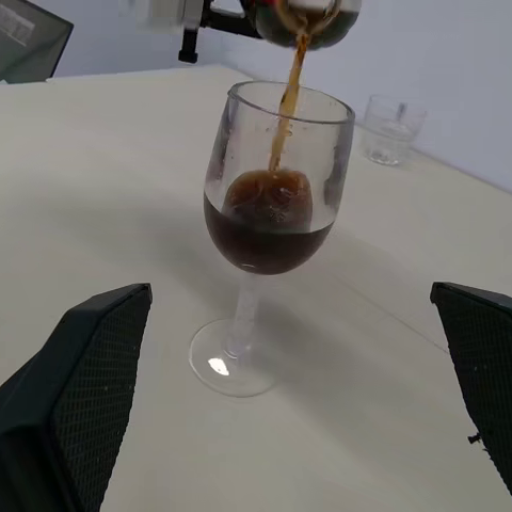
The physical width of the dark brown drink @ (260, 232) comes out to 55 millimeters.
